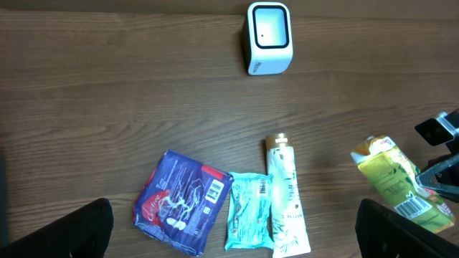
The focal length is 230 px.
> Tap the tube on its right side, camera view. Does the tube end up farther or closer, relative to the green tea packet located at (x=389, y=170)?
Farther.
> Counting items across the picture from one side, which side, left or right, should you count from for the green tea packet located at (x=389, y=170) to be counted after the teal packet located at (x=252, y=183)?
Left.
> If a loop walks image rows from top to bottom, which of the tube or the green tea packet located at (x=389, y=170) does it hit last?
The tube.
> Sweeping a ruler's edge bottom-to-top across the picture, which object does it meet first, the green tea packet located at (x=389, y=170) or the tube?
The tube.
